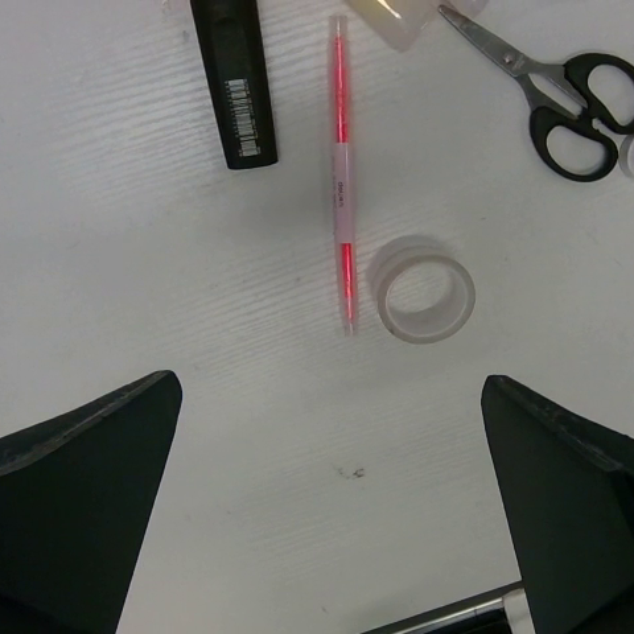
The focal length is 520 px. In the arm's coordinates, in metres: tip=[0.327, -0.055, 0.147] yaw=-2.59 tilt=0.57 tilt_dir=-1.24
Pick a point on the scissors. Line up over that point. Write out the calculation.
Scissors: at (571, 75)
Where the gripper would land: (306, 277)
Offset right in the picture: about 0.129 m
Offset up in the picture: about 0.098 m
Picture right, in the arm's axes = (cos(yaw), sin(yaw)) = (cos(-2.59), sin(-2.59)) = (-0.852, -0.524)
Picture up, in the arm's axes = (-sin(yaw), cos(yaw)) = (0.524, -0.852)
Move = offset right * picture right + offset up * picture up = 0.129 * (-0.852, -0.524) + 0.098 * (0.524, -0.852) = (-0.059, -0.151) m
New position = tip + move = (0.327, -0.055) + (-0.059, -0.151) = (0.268, -0.206) m
Distance to move = sqrt((-0.059)^2 + (-0.151)^2) = 0.162 m
Lined up before the move (within 0.02 m)? 0.162 >= 0.02, so no
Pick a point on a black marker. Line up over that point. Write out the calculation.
Black marker: at (227, 23)
Where the gripper would land: (306, 277)
Offset right in the picture: about -0.031 m
Offset up in the picture: about 0.114 m
Picture right, in the arm's axes = (cos(yaw), sin(yaw)) = (cos(-2.59), sin(-2.59)) = (-0.852, -0.524)
Picture up, in the arm's axes = (-sin(yaw), cos(yaw)) = (0.524, -0.852)
Move = offset right * picture right + offset up * picture up = -0.031 * (-0.852, -0.524) + 0.114 * (0.524, -0.852) = (0.086, -0.081) m
New position = tip + move = (0.327, -0.055) + (0.086, -0.081) = (0.413, -0.136) m
Distance to move = sqrt(0.086^2 + (-0.081)^2) = 0.118 m
Lined up before the move (within 0.02 m)? 0.118 >= 0.02, so no
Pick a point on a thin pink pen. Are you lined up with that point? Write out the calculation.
Thin pink pen: at (342, 161)
Where the gripper would land: (306, 277)
Offset right in the picture: about 0.018 m
Offset up in the picture: about 0.058 m
Picture right, in the arm's axes = (cos(yaw), sin(yaw)) = (cos(-2.59), sin(-2.59)) = (-0.852, -0.524)
Picture up, in the arm's axes = (-sin(yaw), cos(yaw)) = (0.524, -0.852)
Move = offset right * picture right + offset up * picture up = 0.018 * (-0.852, -0.524) + 0.058 * (0.524, -0.852) = (0.015, -0.059) m
New position = tip + move = (0.327, -0.055) + (0.015, -0.059) = (0.342, -0.114) m
Distance to move = sqrt(0.015^2 + (-0.059)^2) = 0.061 m
Lined up (within 0.02 m)? 0.061 >= 0.02, so no
